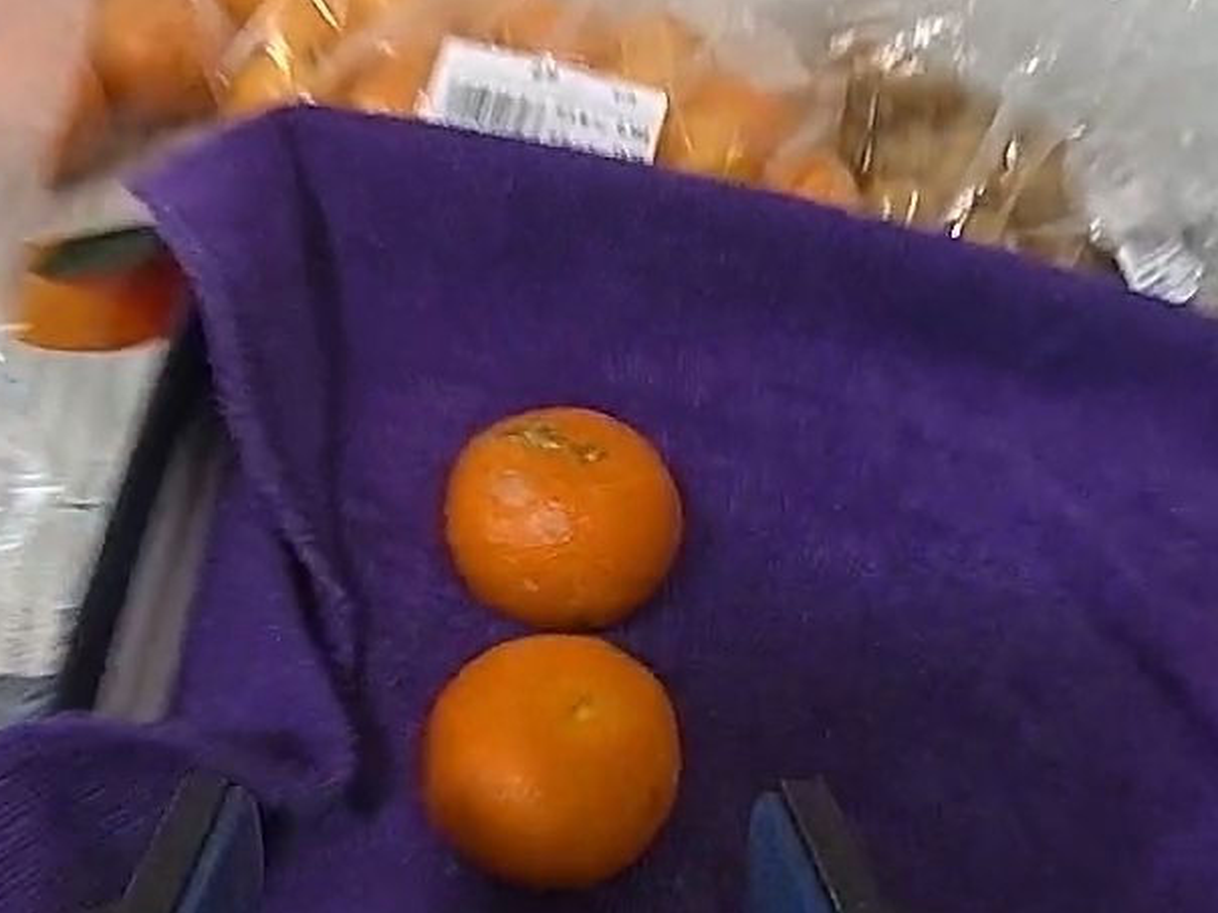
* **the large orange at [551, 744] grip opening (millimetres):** 39
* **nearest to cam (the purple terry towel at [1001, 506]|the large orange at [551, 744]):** large orange
